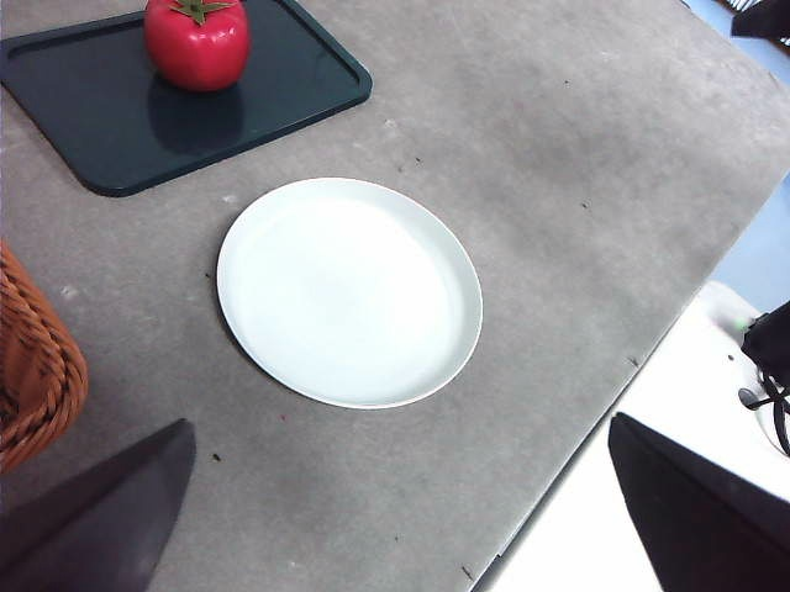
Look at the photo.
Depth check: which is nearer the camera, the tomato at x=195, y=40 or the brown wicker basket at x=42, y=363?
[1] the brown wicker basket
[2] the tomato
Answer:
1
